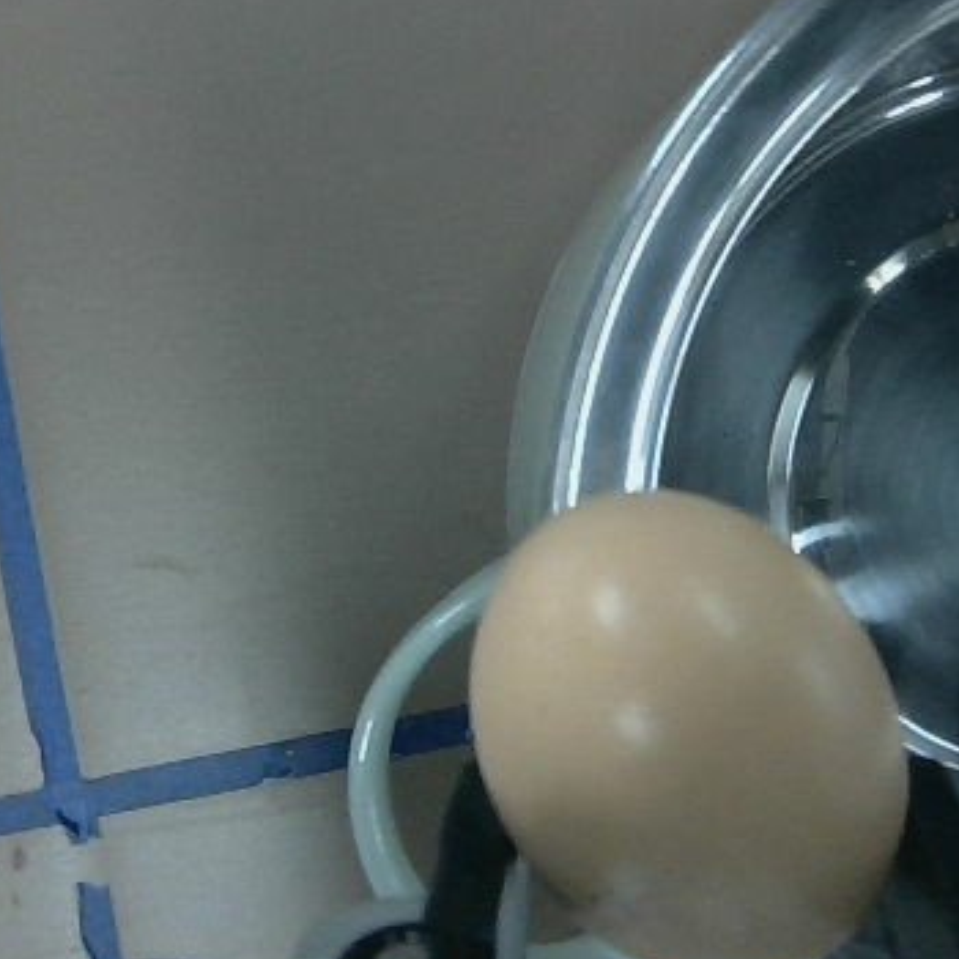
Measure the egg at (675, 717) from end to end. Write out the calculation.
Physical size ≈ 5.7 cm
Edge pixels: (540, 526), (834, 943)
Apparent size = √((834 - 540)² + (943 - 526)²) = 510 px
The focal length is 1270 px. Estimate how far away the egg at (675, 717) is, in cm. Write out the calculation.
Depth = focal length × physical size / apparent size = 1270 × 5.7 / 510 = 14.2 cm
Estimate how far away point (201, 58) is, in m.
0.33
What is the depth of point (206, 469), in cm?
32.5
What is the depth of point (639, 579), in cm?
14.1
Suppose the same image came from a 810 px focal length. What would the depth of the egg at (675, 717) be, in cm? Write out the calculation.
Depth = focal length × physical size / apparent size = 810 × 5.7 / 510 = 9.1 cm
